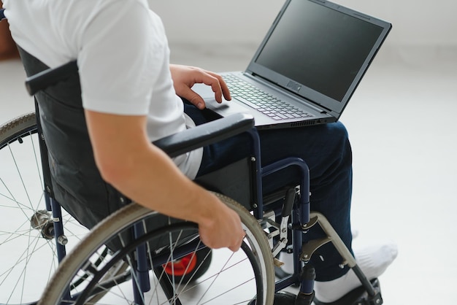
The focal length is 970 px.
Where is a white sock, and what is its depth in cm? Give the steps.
Location: (366, 263)
Edges: (317, 299), (396, 245)
Span in the image = √((396 − 317)² + (299 − 245)²) = 96 px
Real span ≈ 25.8 cm
Distance = focal length × real span ÷ span in the image = 970 × 25.8 ÷ 96 = 260.7 cm
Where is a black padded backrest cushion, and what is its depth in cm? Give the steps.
Location: (71, 150)
Edges: (19, 48), (96, 223)
Span in the image = √((96 − 19)² + (223 − 48)²) = 191 px
Real span ≈ 40.0 cm
Distance = focal length × real span ÷ span in the image = 970 × 40.0 ÷ 191 = 203.1 cm
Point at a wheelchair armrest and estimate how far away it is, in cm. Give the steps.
Location: (205, 134)
Edges: (160, 148), (253, 119)
Span in the image = √((253 − 160)² + (148 − 119)²) = 97 px
Real span ≈ 19.7 cm
Distance = focal length × real span ÷ span in the image = 970 × 19.7 ÷ 97 = 197.0 cm
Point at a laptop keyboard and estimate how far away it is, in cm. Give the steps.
Location: (262, 100)
Edges: (223, 78), (312, 116)
Span in the image = √((312 − 223)² + (116 − 78)²) = 97 px
Real span ≈ 24.0 cm
Distance = focal length × real span ÷ span in the image = 970 × 24.0 ÷ 97 = 240.0 cm
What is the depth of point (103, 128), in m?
1.773
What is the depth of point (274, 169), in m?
2.181
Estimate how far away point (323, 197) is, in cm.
234.8
